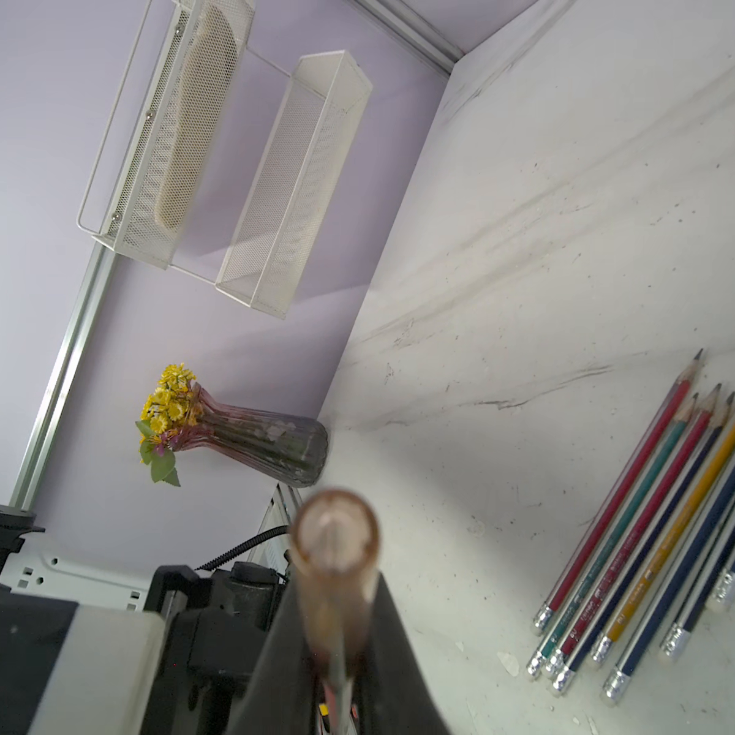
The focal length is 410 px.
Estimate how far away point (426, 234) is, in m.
0.577
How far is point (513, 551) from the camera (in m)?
0.300
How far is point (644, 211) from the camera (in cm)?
29.3
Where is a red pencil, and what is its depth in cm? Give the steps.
Pixel: (680, 389)
Edge pixels: (536, 632), (702, 351)
Size in the image = √((702 - 536)² + (632 - 351)²) = 326 px
Actual size ≈ 18.7 cm
Depth = focal length · actual size / size in the image = 410 · 18.7 / 326 = 23.5 cm
